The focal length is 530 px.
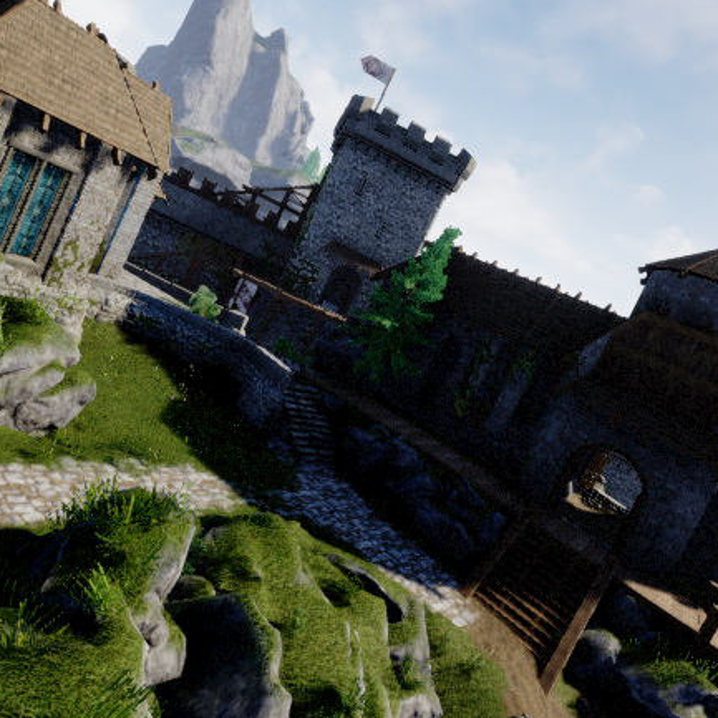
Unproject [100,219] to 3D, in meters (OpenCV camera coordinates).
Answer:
(-9.80, -5.37, 19.75)

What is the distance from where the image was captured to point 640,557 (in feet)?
66.9

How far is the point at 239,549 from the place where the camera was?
1226 centimetres

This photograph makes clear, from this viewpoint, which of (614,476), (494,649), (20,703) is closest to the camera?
(20,703)

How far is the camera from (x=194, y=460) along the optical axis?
17064 mm

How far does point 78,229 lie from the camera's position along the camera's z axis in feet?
62.8

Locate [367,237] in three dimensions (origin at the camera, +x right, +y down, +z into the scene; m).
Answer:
(0.72, -10.61, 44.84)

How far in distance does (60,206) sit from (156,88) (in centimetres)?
881

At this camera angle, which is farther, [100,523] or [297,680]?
[297,680]

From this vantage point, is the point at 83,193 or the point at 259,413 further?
the point at 259,413

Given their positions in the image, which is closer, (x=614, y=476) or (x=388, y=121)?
(x=388, y=121)

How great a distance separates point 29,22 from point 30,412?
40.8 ft

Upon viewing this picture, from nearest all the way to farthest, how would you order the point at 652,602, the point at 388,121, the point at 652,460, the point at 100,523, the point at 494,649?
the point at 100,523, the point at 494,649, the point at 652,602, the point at 652,460, the point at 388,121

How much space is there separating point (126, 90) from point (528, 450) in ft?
70.0

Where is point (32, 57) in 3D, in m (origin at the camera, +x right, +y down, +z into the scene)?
(-10.35, -9.62, 16.05)

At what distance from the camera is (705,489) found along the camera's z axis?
19452mm

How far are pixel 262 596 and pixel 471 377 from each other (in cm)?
1818

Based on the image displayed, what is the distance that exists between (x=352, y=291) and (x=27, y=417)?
114ft

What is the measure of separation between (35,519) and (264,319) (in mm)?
32159

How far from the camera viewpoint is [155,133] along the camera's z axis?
23054 mm

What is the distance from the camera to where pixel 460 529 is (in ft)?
62.5

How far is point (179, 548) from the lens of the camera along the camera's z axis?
980 cm

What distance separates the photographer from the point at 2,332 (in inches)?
518
